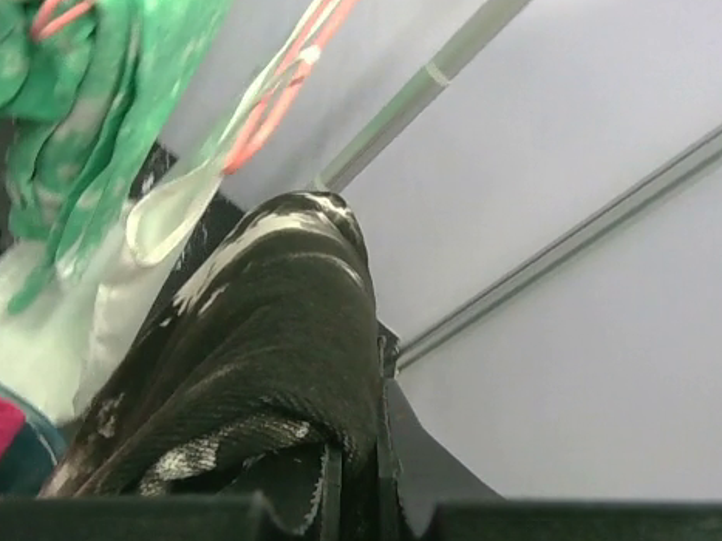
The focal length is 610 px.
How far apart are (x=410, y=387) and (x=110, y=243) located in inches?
21.15

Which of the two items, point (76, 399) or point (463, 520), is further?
point (76, 399)

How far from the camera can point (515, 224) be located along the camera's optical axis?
78.6 centimetres

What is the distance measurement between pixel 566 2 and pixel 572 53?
52 mm

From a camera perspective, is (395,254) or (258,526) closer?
(258,526)

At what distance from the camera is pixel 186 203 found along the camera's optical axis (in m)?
0.380

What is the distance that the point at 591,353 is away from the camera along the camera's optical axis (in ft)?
2.058

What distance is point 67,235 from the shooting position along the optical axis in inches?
16.70

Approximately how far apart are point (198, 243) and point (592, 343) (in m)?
0.466

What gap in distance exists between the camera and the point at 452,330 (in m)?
0.861

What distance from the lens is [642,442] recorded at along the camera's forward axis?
1.664ft

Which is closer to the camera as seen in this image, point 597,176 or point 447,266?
point 597,176

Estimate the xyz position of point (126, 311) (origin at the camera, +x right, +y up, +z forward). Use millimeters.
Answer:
(-169, -30, 435)

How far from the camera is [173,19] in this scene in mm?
340

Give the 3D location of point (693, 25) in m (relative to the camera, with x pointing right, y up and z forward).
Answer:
(0.340, 0.250, 0.625)

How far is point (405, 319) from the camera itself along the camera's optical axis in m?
0.906

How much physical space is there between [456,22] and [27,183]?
0.459 meters
